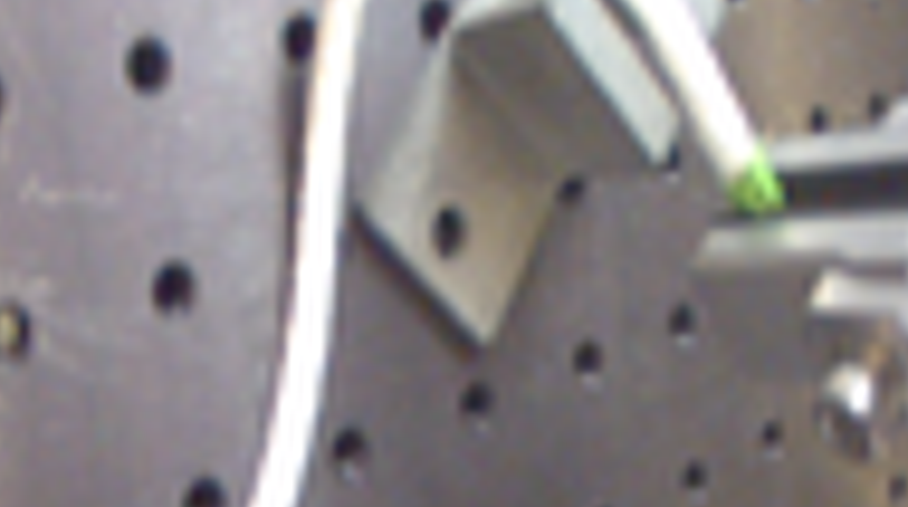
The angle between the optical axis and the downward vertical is 32°.
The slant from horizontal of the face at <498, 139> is 1°.
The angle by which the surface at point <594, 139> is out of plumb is 1°.
